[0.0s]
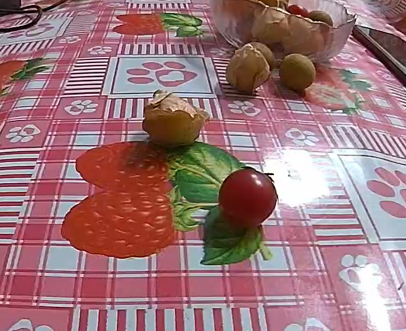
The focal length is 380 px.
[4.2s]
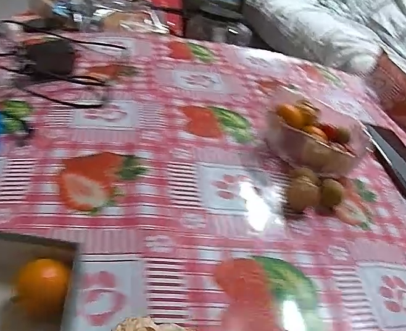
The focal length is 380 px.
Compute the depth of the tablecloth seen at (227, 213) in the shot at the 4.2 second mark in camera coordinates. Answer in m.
0.319 metres, roughly.
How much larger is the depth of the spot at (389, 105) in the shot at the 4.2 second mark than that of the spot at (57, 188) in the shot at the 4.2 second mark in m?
About 0.343 metres.
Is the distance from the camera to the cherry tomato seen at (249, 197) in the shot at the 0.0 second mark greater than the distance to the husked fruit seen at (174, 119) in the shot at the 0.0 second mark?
no
